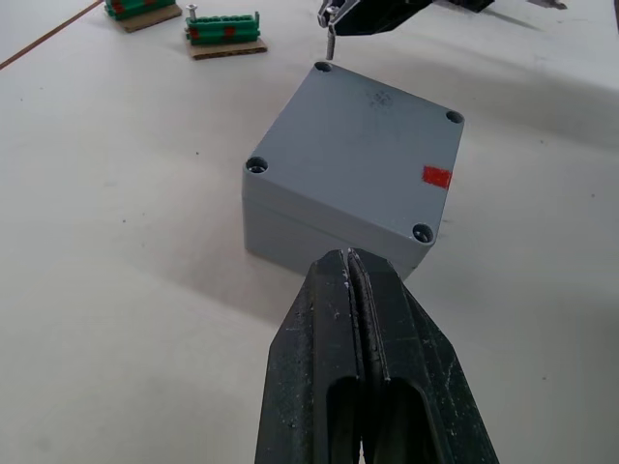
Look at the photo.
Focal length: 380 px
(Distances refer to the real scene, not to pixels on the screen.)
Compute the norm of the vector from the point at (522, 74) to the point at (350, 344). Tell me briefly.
Somewhere around 12.6 in.
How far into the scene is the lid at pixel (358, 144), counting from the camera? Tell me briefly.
5.8 in or so.
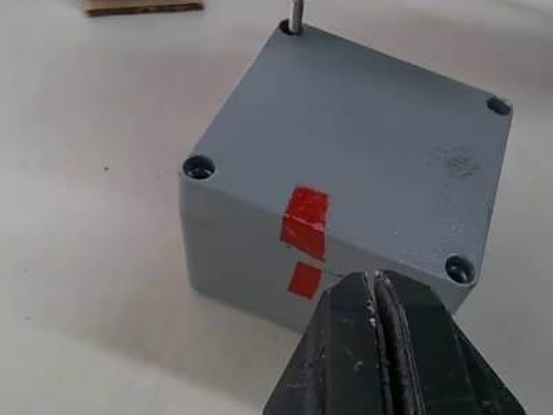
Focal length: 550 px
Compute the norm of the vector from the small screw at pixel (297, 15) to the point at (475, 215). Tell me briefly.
Somewhere around 3.2 in.
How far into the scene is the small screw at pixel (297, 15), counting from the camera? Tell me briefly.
6.5 in or so.
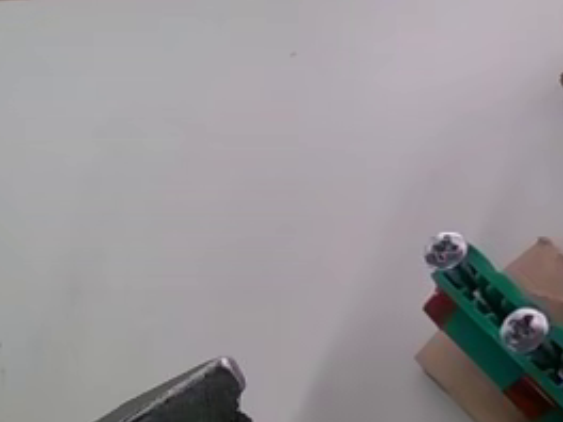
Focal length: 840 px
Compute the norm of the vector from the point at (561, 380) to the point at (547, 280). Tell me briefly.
Somewhere around 1.2 in.
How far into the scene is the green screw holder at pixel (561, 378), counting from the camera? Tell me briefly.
4.3 in or so.
